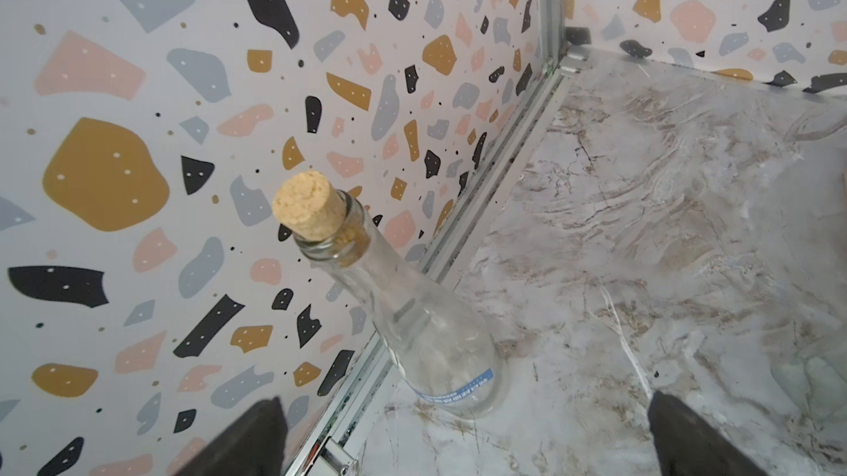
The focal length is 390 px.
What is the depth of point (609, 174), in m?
0.501
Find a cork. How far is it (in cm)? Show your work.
Pixel: (310, 208)
Opposite edges: (283, 184), (339, 226)
Size in pixels = √((339 − 283)² + (226 − 184)²) = 70 px
Actual size ≈ 2.4 cm
Distance from the camera = focal length × actual size ÷ size in pixels = 390 × 2.4 ÷ 70 = 13.4 cm
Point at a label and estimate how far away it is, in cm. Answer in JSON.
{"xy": [483, 379], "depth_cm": 28.0}
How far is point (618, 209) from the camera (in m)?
0.475
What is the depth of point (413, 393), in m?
0.418
